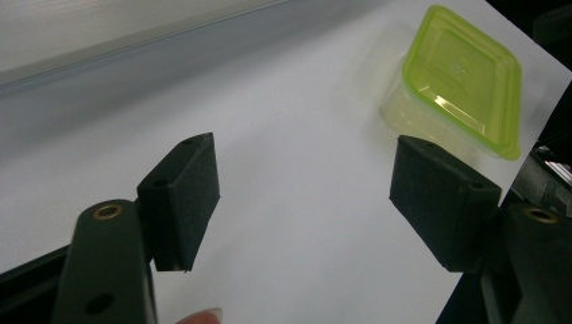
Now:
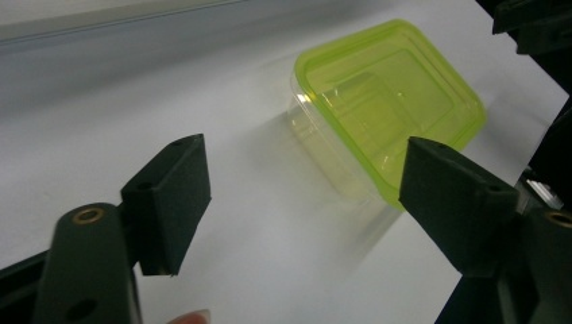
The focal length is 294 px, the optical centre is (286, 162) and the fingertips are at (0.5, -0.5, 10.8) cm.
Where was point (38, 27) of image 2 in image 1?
[59, 62]
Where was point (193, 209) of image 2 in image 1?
[204, 207]
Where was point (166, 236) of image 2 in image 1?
[180, 232]
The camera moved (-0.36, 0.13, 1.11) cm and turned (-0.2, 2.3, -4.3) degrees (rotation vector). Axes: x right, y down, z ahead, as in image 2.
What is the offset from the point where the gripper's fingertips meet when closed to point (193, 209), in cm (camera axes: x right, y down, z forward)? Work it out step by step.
Same point in image 1: (204, 207)
Lens distortion: small
Corrected for the turn = (204, 207) rotated by (0.2, -2.3, 4.3) degrees = (188, 200)
Shift in y = 200 - 209 = -9 px, too small to triangulate
Depth by eye: about 9.4 cm
Right of the camera = (x - centre x) * depth / focal length = (193 - 286) * 9.4 / 294 = -3.0 cm
Down from the camera = (y - centre y) * depth / focal length = (209 - 162) * 9.4 / 294 = 1.5 cm
Offset = (right, down, depth) - fingertips = (-3.0, 1.5, 9.4) - (0.5, -0.5, 10.8) = (-3.5, 2.0, -1.4) cm
Would the fingertips close on that exact spot? maybe
